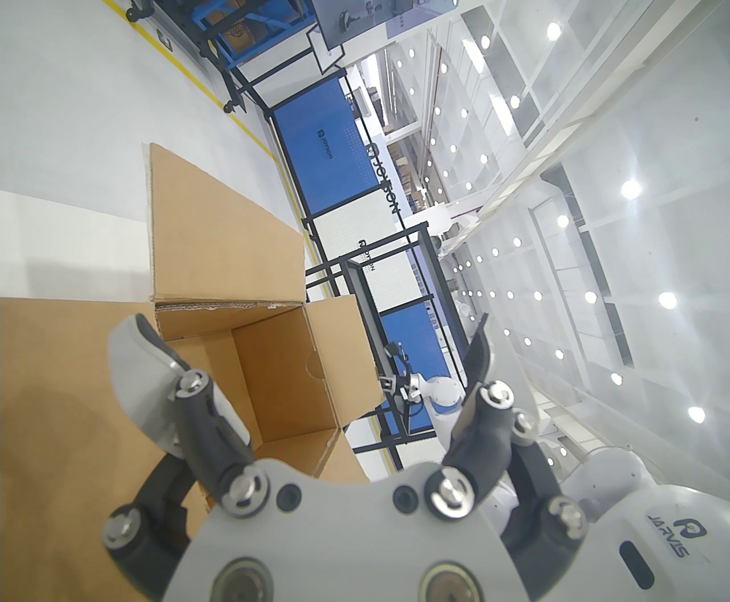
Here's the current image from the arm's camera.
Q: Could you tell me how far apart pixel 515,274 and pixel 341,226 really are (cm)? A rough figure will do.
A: 417 cm
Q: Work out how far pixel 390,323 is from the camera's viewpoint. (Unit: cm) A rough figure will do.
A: 313 cm
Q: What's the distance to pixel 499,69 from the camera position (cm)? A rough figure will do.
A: 378 cm
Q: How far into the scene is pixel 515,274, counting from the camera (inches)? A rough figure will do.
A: 215 in
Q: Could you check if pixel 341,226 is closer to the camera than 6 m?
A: Yes
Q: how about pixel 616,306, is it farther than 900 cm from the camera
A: No
